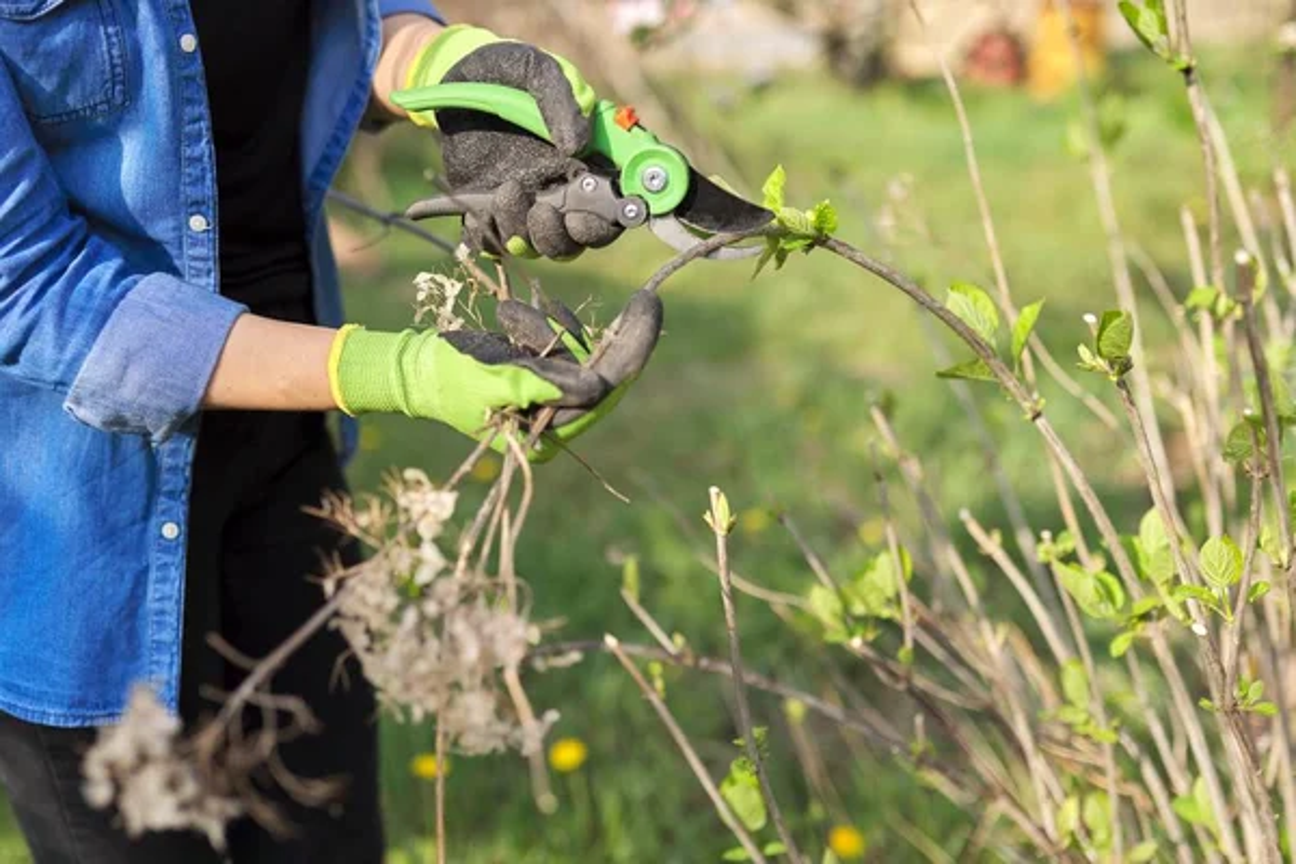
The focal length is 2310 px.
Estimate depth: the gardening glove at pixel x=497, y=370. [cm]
Roughly 111.2 centimetres.
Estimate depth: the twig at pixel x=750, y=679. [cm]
Roughly 140.1 centimetres.
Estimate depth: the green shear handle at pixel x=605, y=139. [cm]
Roughly 130.0 centimetres.
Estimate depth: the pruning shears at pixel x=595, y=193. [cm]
Roughly 126.9 centimetres.
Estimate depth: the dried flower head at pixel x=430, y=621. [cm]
Roughly 104.6 centimetres.
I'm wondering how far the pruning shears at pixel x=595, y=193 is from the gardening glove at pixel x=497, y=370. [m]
I'd say 0.192 metres.
